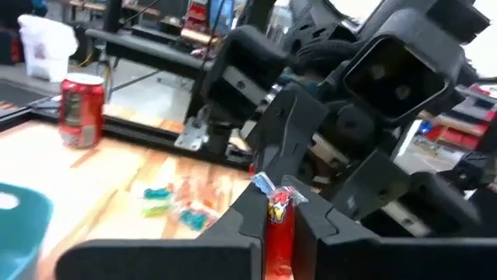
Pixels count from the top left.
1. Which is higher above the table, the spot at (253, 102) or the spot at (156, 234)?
spot at (253, 102)
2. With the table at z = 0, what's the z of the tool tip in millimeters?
213
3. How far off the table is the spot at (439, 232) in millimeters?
195
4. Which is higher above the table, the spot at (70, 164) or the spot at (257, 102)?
spot at (257, 102)
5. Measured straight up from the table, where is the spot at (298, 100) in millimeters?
244
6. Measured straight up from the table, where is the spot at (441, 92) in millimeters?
271
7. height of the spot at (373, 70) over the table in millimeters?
271
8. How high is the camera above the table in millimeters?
267
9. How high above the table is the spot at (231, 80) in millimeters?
238
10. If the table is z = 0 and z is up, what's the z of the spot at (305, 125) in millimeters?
233
